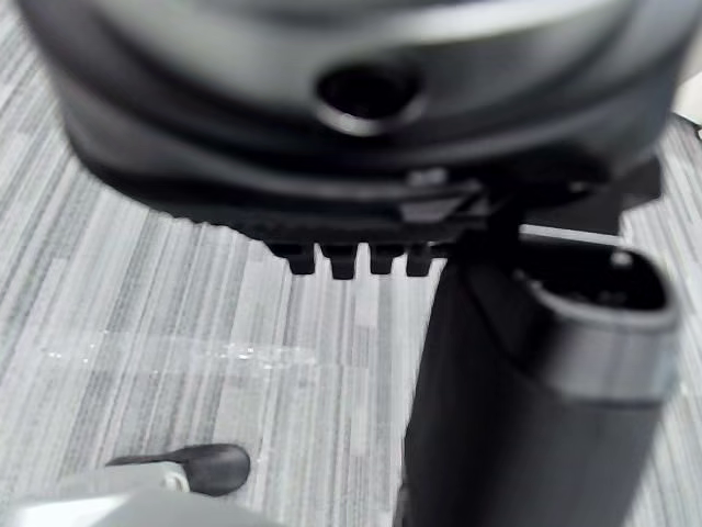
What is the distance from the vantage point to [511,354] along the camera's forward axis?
1.75 inches

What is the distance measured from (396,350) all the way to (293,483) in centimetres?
29.5

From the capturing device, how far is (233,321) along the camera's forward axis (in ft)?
1.975

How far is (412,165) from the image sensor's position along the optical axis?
4.3cm

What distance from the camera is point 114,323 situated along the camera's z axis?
0.556 m

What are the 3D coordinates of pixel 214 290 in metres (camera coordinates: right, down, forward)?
(-0.284, 0.011, 0.612)

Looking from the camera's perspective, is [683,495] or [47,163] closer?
[47,163]

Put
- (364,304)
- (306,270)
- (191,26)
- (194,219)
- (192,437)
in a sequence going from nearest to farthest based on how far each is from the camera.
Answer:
(191,26)
(194,219)
(306,270)
(192,437)
(364,304)

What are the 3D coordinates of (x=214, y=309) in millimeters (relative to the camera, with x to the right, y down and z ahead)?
(-279, 45, 602)

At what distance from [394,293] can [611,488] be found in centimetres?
66.1

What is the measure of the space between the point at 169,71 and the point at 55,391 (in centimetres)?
68.4

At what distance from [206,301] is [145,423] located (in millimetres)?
215

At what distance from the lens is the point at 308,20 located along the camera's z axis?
0.131ft

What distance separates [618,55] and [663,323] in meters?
0.033

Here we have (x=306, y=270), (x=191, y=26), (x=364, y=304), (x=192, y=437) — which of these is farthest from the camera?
(x=364, y=304)

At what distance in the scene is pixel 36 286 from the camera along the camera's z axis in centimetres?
53.8

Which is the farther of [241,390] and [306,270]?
[241,390]

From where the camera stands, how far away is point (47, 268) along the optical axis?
55.0cm

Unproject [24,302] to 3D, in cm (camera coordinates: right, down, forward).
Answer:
(-55.7, 2.7, 52.7)

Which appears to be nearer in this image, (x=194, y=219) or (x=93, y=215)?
(x=194, y=219)

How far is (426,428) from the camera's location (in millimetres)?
62

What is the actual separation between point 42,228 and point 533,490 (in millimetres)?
792

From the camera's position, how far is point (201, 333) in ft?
1.916
